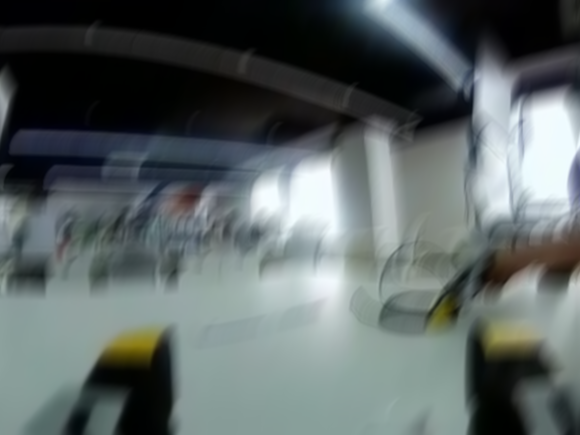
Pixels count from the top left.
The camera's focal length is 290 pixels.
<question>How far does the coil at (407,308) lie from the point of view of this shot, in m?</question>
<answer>Approx. 0.55 metres</answer>
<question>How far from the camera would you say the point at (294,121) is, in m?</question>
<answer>Approx. 4.72 metres</answer>
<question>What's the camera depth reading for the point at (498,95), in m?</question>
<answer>Approx. 0.78 metres</answer>
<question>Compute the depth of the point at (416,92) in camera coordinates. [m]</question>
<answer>Approx. 3.74 metres</answer>
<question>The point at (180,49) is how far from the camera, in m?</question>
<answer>Approx. 2.31 metres</answer>
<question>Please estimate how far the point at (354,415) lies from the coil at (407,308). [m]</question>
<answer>Approx. 0.37 metres</answer>
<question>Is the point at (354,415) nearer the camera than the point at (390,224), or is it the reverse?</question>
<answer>The point at (354,415)</answer>
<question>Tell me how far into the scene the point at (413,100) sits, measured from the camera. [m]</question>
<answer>Approx. 3.98 metres</answer>
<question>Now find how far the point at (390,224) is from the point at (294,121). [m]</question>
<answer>Approx. 2.40 metres</answer>
